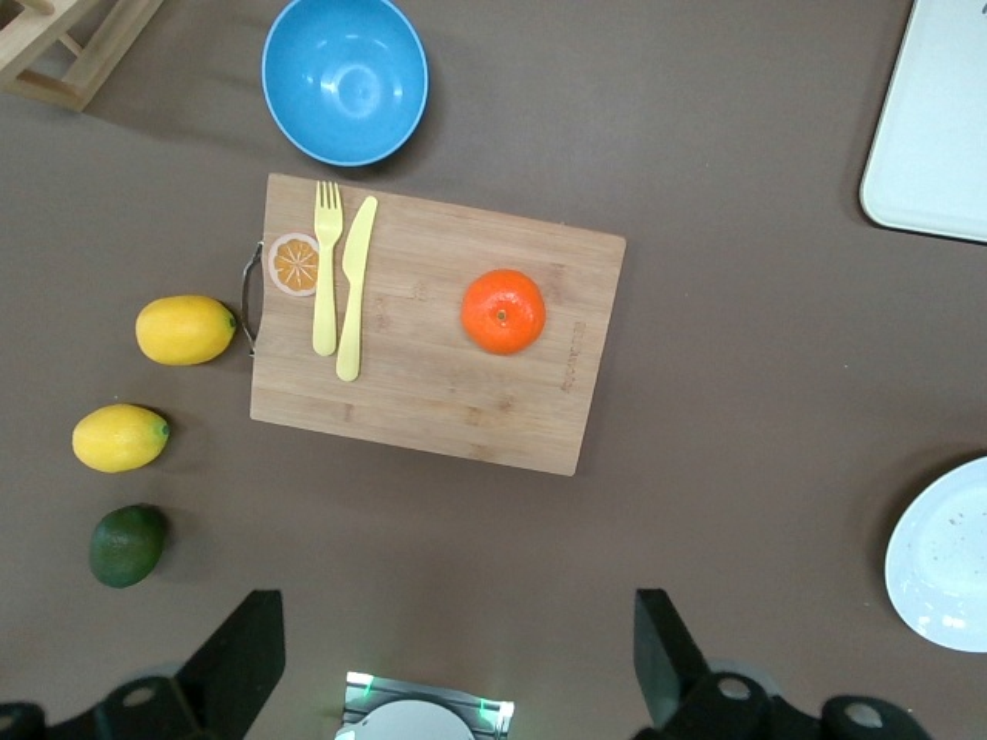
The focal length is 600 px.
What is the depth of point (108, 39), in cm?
50.5
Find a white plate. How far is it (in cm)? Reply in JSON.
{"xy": [936, 548], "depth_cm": 61.5}
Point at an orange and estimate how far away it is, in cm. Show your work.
Position in the image: (501, 312)
Edge pixels: (474, 281), (533, 340)
Apparent size = √((533 − 474)² + (340 − 281)²) = 83 px
True size ≈ 7.2 cm
Distance from the camera = focal length × true size / apparent size = 600 × 7.2 / 83 = 52.0 cm
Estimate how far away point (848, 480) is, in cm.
61.0
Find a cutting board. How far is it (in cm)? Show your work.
Position in the image: (429, 392)
Edge pixels: (262, 295), (600, 357)
Apparent size = √((600 − 262)² + (357 − 295)²) = 344 px
True size ≈ 32.5 cm
Distance from the camera = focal length × true size / apparent size = 600 × 32.5 / 344 = 56.7 cm
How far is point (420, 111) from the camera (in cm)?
48.6
